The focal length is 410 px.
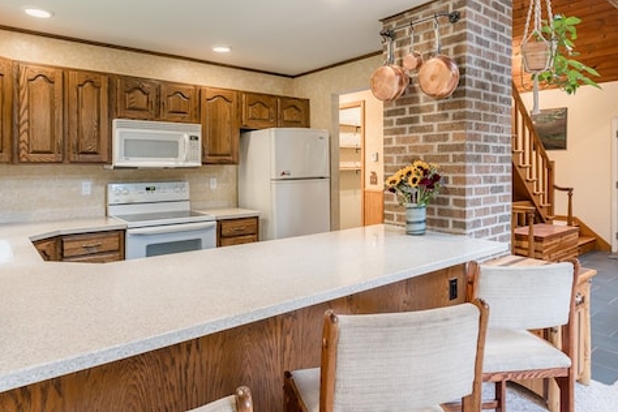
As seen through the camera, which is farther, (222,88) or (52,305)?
(222,88)

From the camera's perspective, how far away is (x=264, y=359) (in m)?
1.50

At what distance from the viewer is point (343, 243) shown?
2177 mm

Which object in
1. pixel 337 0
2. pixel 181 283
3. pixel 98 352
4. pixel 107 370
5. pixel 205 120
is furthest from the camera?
pixel 205 120

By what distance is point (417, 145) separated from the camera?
2.64 m

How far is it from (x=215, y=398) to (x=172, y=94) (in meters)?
2.85

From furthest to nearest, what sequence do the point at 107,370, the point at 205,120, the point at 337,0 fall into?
the point at 205,120, the point at 337,0, the point at 107,370

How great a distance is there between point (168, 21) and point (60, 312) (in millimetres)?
2364

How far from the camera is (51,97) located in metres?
2.96

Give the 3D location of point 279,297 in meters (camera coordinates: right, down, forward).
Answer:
(-0.09, 0.28, 1.29)

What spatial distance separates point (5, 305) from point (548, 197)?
5.16 metres

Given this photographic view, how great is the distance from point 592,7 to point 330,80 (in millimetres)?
3779

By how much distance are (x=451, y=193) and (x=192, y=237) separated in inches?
80.8

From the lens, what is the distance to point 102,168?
3.50 m

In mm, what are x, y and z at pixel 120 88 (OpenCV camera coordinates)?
(-1560, -978, 3260)

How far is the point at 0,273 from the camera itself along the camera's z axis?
157cm

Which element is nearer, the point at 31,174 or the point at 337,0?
the point at 337,0

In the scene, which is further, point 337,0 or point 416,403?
point 337,0

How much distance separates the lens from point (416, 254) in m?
1.92

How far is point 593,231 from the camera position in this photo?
21.1ft

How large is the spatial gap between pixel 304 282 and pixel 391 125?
1.65m

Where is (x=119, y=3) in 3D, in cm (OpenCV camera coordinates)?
(-122, -130, 249)

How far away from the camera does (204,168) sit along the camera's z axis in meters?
4.11
